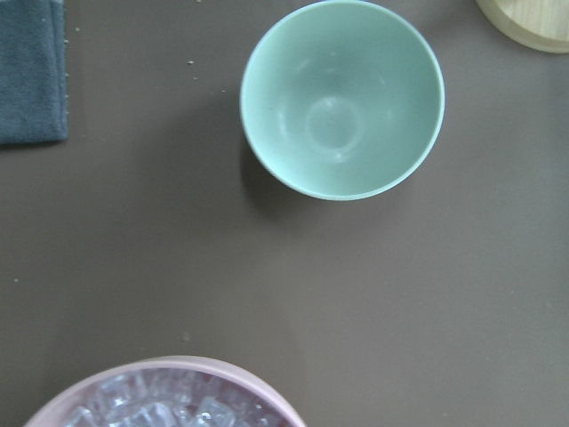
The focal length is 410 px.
Query: The spot at pixel (515, 36) closer than the spot at pixel (244, 111)?
Result: nope
